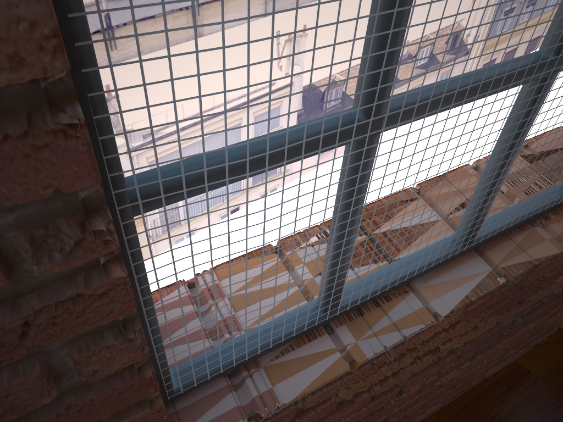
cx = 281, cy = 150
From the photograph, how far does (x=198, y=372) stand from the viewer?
27.8 inches

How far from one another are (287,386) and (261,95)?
5.04 metres

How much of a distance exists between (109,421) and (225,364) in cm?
25

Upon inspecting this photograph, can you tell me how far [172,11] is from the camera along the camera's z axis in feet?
14.0

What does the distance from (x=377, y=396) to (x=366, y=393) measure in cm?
9

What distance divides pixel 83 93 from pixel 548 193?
38.7 inches

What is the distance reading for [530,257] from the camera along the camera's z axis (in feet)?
3.03

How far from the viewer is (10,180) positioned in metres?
0.26

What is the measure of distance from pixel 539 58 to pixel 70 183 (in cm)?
60

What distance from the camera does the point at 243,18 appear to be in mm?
333

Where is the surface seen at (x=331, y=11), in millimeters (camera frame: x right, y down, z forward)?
(584, -1607, 5616)

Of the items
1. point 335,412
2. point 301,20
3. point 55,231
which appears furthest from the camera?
point 301,20

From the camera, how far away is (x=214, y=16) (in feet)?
15.1

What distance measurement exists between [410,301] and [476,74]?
16.9 inches

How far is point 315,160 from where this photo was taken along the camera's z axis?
7.24 meters

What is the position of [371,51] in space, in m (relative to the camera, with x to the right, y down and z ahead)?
(0.09, -0.10, 0.47)

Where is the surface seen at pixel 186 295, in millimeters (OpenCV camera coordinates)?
(-162, 248, 823)

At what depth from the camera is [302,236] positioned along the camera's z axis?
3.05 feet

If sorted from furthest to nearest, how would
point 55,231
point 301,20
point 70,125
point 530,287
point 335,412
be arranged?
point 301,20, point 530,287, point 335,412, point 55,231, point 70,125

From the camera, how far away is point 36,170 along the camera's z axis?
26cm

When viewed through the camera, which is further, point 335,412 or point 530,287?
point 530,287

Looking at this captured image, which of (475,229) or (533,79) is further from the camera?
(475,229)

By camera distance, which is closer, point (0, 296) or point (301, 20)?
point (0, 296)
